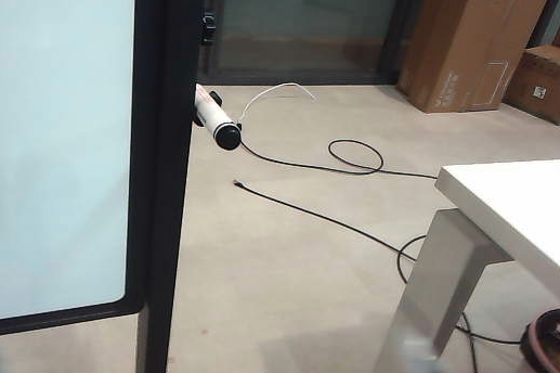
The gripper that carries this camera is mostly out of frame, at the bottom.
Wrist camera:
Is the pen at (217, 117) within 1in of the gripper's line of approach? Return JSON.
=> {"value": false}
How far does the hand have to reach forward to get level with the pen at (217, 117)? Answer in inches. Return JSON.
=> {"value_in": 8.0}
